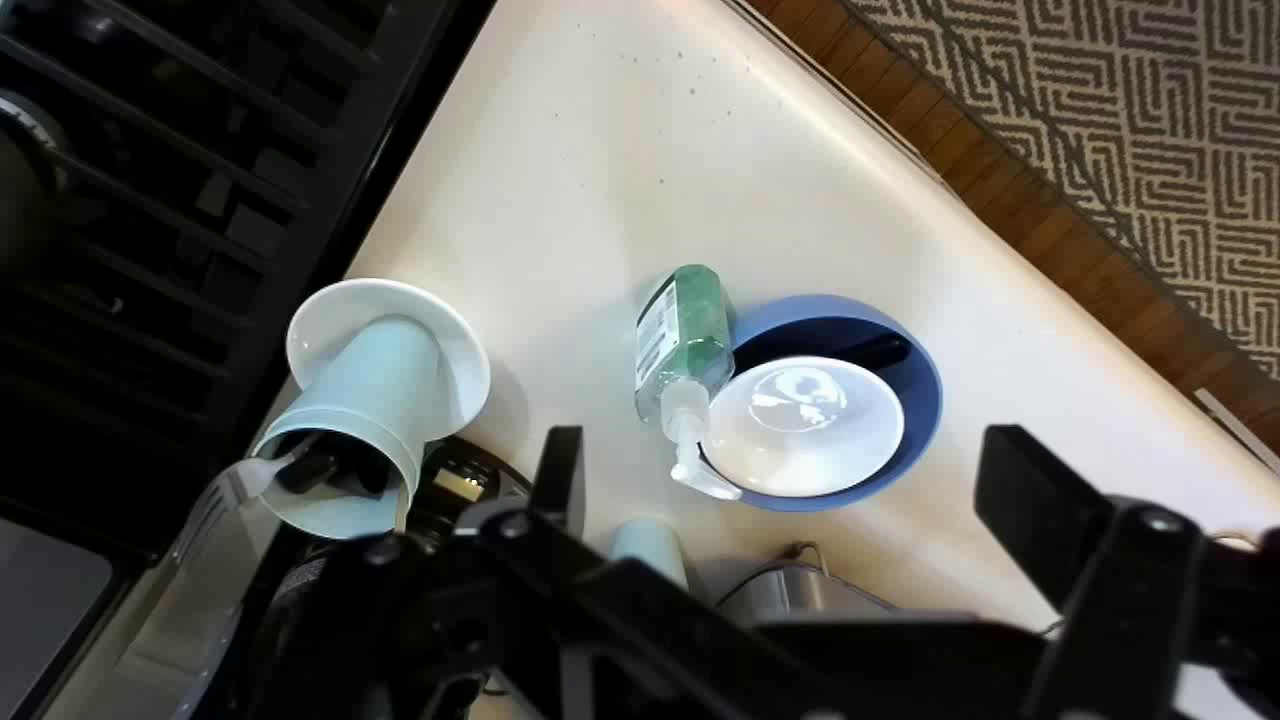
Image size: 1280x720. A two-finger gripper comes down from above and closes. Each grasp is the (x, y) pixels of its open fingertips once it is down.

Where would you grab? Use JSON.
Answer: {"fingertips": [[620, 404], [725, 458]]}

